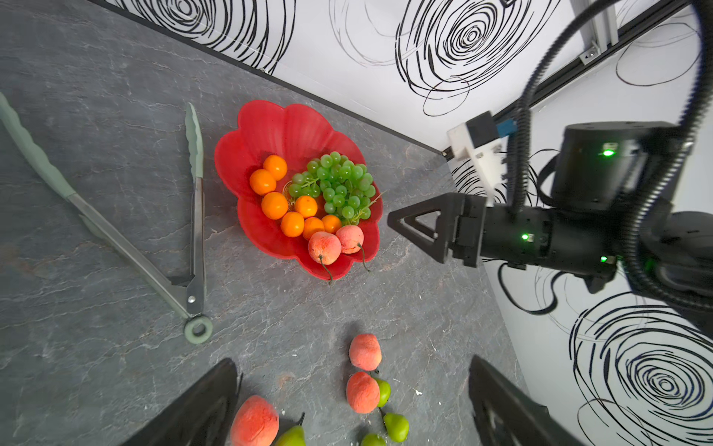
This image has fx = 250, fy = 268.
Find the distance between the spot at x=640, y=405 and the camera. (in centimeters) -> about 53.1 cm
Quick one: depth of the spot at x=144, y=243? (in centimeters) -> about 24.6 cm
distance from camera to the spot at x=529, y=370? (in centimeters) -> about 67.7 cm
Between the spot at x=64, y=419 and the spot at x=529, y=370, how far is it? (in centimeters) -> about 88.0 cm
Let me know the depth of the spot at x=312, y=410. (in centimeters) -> about 29.1 cm
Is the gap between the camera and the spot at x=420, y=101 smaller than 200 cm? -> yes
